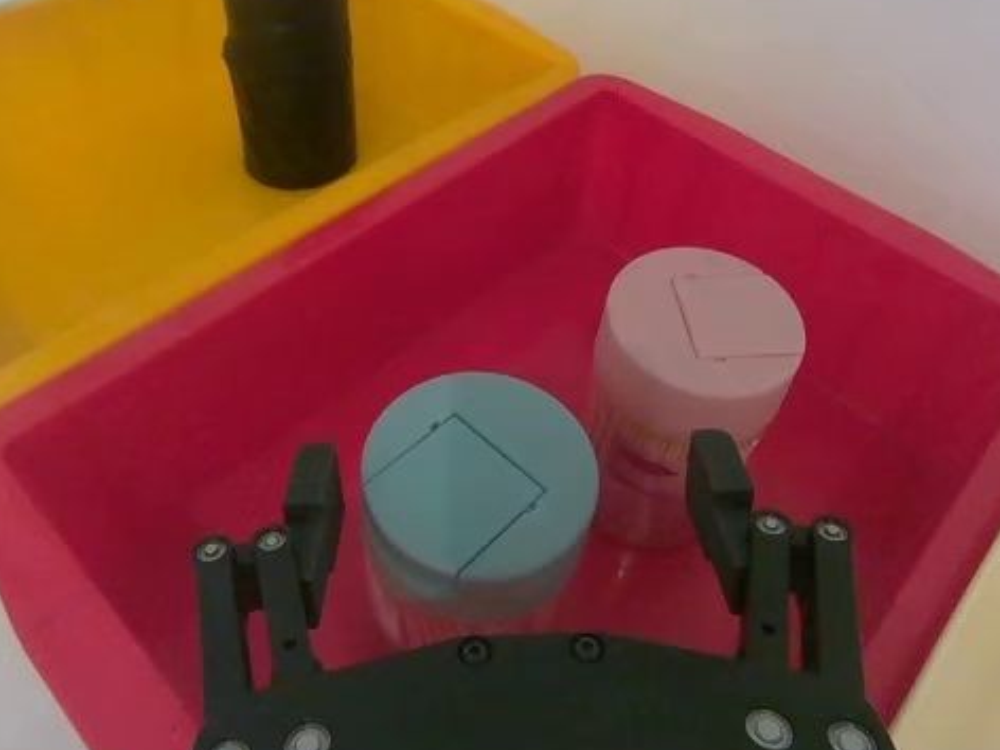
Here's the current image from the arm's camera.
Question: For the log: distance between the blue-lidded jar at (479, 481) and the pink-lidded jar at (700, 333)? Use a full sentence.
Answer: In the real scene, the blue-lidded jar at (479, 481) and the pink-lidded jar at (700, 333) are separated by 6.9 cm, point to point.

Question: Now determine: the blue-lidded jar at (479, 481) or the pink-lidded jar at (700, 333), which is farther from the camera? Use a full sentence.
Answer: From the camera's viewpoint, the farther of the blue-lidded jar at (479, 481) and the pink-lidded jar at (700, 333) is the pink-lidded jar.

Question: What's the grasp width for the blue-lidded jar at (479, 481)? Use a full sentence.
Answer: The blue-lidded jar at (479, 481) has a width of 4.7 cm.

